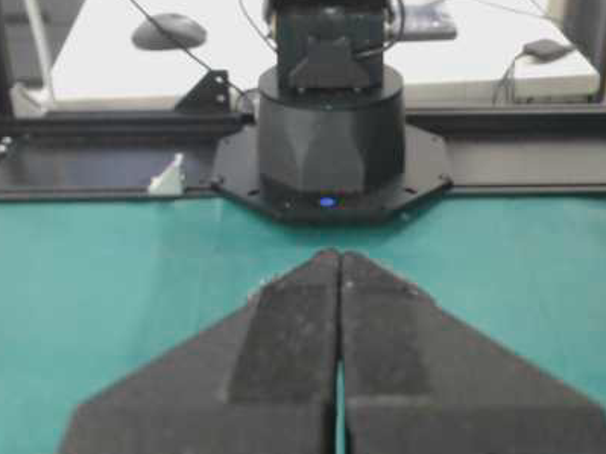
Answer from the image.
In this image, which is closer: pixel (509, 85) or pixel (23, 313)?
It's pixel (23, 313).

Would you say pixel (249, 158) lies more than 400 mm from where the camera is?
Yes

How far is pixel (567, 70) to pixel (339, 132)? Give it in mm. Roughly is fine.
I'd say 457 mm.

